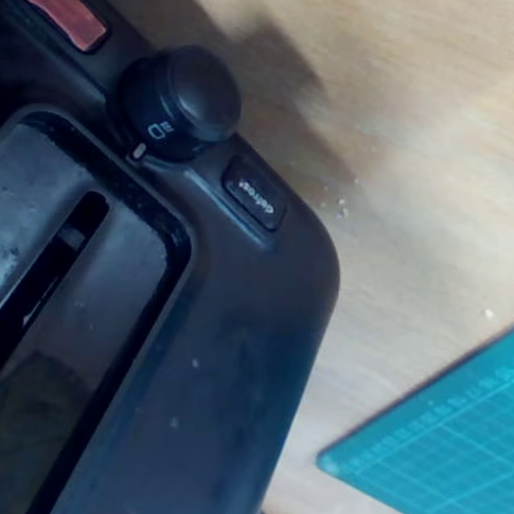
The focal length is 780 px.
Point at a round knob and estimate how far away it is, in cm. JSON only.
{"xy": [176, 89], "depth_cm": 26.7}
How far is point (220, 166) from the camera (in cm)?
29.5
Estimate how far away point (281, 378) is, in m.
0.29
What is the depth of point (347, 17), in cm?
30.9
